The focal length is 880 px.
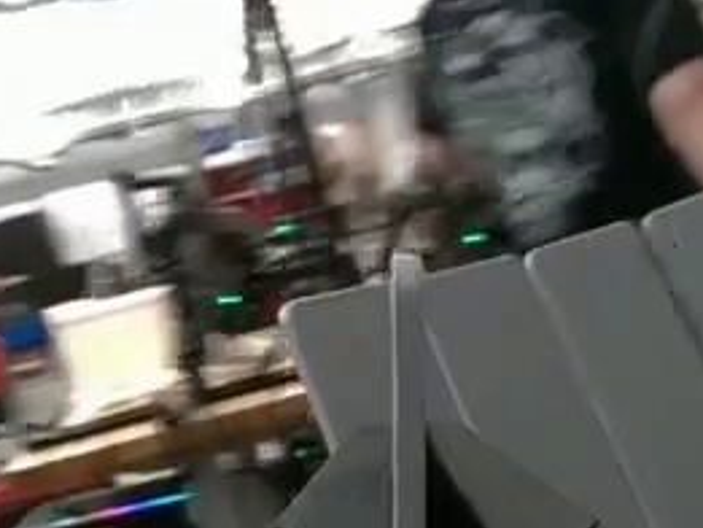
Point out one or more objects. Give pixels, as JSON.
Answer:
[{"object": "dark shirt", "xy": [558, 44]}]

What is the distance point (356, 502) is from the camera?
78 mm

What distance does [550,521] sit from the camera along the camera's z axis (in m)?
0.07

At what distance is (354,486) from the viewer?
0.268 ft

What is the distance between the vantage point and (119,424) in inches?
69.47

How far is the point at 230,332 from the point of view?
6.511 ft

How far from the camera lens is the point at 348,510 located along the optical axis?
7.6 cm

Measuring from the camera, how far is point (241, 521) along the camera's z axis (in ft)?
6.02
